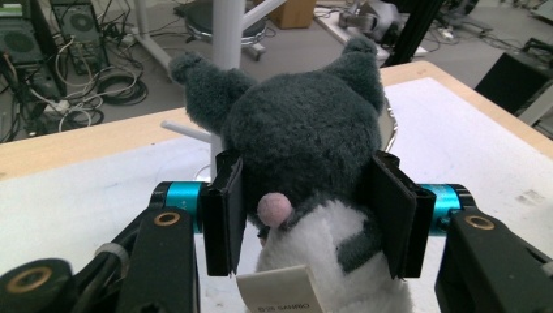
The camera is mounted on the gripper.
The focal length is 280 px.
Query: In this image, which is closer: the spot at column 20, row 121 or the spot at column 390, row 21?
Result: Going with the spot at column 20, row 121.
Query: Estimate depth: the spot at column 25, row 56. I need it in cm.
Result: I'd say 109.0 centimetres.
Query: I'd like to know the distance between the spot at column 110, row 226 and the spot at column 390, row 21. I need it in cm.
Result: Somewhere around 231.9 centimetres.
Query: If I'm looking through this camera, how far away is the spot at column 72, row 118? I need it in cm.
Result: Approximately 117.8 centimetres.
